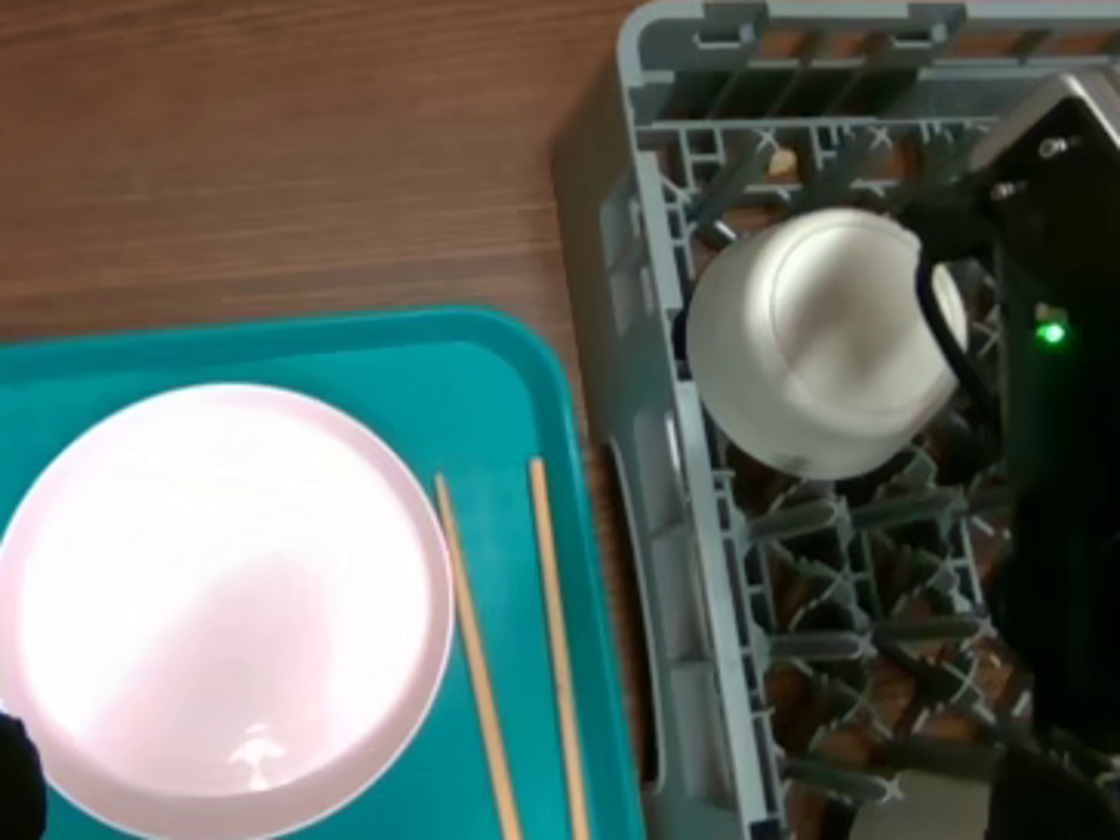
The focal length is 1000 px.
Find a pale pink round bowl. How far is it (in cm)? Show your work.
Location: (220, 613)
Opposite edges: (99, 423), (343, 804)
Span in pixels = √((343 - 99)² + (804 - 423)²) = 452 px
Actual span ≈ 18.9 cm
Distance = focal length × actual span / span in pixels = 1000 × 18.9 / 452 = 41.8 cm
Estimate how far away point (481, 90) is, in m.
0.508
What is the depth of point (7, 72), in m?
0.469
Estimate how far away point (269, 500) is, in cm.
44.0
